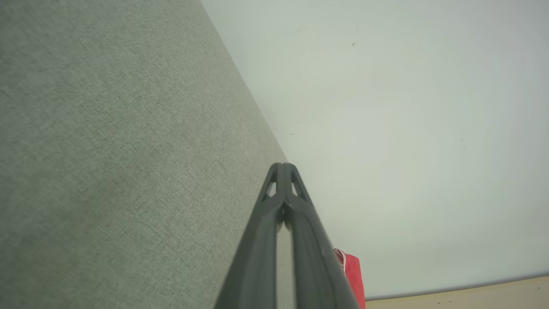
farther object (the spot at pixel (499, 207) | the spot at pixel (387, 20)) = spot at pixel (499, 207)
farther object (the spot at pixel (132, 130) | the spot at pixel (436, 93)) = spot at pixel (436, 93)
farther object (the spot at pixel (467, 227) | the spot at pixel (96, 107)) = spot at pixel (467, 227)
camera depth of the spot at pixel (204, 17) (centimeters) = 34
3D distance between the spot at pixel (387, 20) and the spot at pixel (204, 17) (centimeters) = 43
